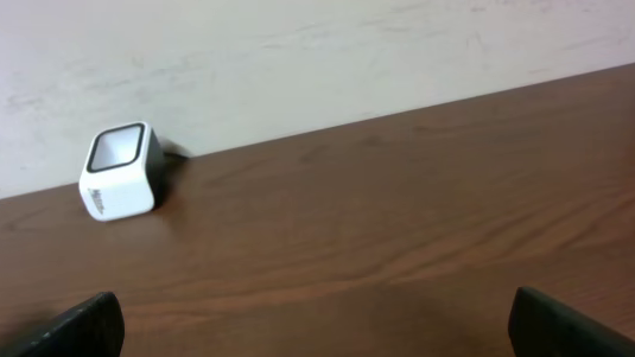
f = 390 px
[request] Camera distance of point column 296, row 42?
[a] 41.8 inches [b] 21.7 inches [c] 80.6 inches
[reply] [b]
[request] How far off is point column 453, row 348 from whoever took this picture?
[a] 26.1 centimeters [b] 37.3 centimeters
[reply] [a]
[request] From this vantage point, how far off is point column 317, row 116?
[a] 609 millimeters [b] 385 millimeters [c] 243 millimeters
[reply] [a]
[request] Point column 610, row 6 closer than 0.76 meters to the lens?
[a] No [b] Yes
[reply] [b]
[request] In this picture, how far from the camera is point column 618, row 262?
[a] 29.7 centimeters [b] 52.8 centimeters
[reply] [a]
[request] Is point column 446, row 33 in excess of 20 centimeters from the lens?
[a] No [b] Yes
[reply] [b]
